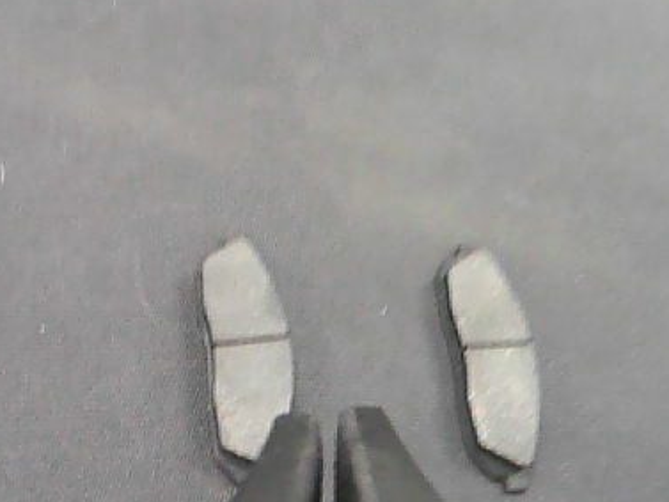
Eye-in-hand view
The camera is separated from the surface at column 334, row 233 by 422 millimetres.
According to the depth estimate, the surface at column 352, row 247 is 420 millimetres from the camera.
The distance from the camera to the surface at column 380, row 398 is 384 millimetres.
